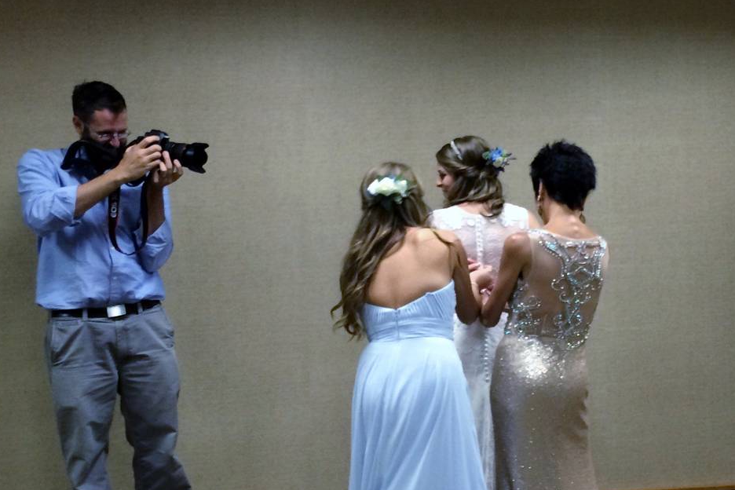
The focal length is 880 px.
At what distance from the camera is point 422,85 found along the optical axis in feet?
13.5

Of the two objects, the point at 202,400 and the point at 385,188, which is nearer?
the point at 385,188

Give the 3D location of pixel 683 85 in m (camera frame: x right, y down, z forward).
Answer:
(1.58, -0.80, 4.44)

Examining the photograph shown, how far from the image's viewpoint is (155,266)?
3226 mm

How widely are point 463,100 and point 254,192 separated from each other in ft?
3.56

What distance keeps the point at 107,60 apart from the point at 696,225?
2.92m

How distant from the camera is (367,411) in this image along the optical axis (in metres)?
2.79

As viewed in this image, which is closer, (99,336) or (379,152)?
(99,336)

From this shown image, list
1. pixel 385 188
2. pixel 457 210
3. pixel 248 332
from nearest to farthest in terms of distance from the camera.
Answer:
pixel 385 188, pixel 457 210, pixel 248 332

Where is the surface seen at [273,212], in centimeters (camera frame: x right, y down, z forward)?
(-42, -14, 394)

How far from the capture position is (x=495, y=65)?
421cm

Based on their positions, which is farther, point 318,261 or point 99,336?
point 318,261

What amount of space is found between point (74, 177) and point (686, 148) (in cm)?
295

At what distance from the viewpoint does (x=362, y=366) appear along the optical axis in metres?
2.85

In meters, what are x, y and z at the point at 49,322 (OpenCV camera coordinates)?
(-1.12, 0.27, 3.11)

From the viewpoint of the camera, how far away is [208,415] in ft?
12.7

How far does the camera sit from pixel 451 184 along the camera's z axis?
3374 millimetres

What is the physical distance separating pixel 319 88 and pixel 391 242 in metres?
1.39

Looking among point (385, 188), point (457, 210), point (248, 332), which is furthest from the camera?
point (248, 332)

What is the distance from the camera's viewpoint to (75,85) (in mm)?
3488

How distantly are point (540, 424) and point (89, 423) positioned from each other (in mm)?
1518

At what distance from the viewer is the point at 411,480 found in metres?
2.72

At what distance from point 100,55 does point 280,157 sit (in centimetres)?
87
